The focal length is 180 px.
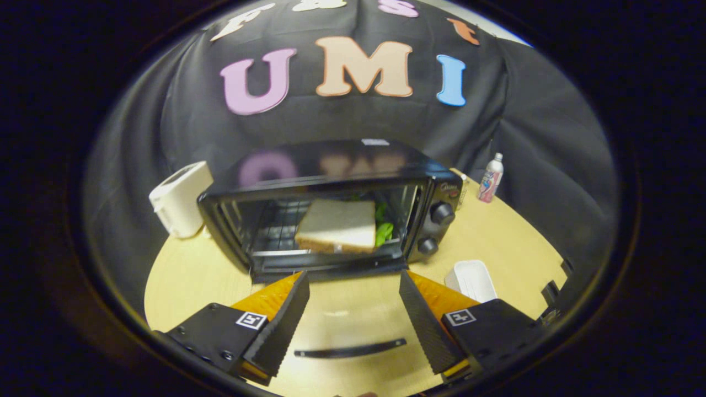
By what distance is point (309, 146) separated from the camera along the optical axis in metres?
0.298

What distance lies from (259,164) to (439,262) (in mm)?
361

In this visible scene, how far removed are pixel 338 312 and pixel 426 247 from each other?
17.4 centimetres

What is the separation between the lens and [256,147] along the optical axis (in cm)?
57.0

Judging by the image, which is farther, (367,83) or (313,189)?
(367,83)

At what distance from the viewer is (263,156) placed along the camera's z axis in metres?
0.260

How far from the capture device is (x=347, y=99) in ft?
1.691

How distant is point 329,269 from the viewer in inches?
10.32

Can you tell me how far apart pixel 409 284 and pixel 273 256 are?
23.6 centimetres

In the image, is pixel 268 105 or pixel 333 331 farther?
pixel 268 105

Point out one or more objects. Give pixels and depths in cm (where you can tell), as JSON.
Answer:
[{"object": "white toaster", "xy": [178, 198]}, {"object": "black toaster oven", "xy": [331, 171], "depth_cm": 19.9}, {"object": "white tray", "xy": [471, 278], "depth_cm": 23.0}, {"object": "small bottle", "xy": [491, 177], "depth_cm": 44.1}, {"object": "desk", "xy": [496, 231], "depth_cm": 36.6}]

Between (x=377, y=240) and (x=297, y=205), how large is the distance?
244 mm

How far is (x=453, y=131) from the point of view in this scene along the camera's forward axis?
2.121 ft

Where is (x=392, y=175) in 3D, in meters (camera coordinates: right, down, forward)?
(0.039, -0.039, 0.194)

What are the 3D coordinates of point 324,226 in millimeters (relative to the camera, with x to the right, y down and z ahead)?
(-45, 32, 242)

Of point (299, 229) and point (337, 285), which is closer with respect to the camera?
point (299, 229)

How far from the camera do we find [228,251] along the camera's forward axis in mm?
197

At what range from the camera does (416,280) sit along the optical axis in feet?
0.395
